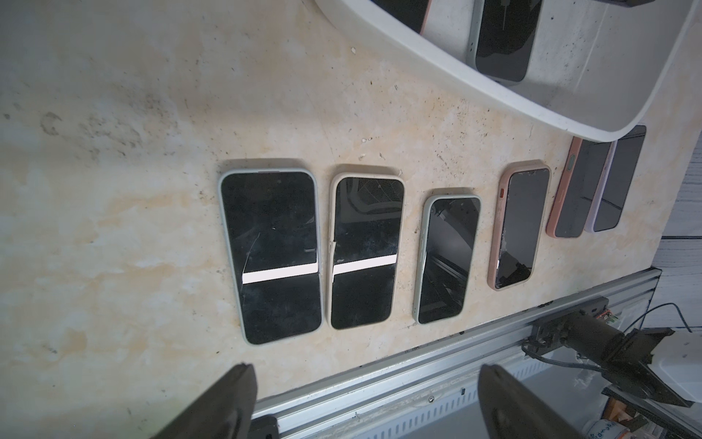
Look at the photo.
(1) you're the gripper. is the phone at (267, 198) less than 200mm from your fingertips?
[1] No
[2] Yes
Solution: 2
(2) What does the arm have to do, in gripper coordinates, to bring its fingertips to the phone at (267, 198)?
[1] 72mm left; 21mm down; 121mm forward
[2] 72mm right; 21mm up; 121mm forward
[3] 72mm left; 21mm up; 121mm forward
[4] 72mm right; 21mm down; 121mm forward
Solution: 3
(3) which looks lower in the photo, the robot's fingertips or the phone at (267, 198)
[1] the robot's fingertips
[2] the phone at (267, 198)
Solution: 1
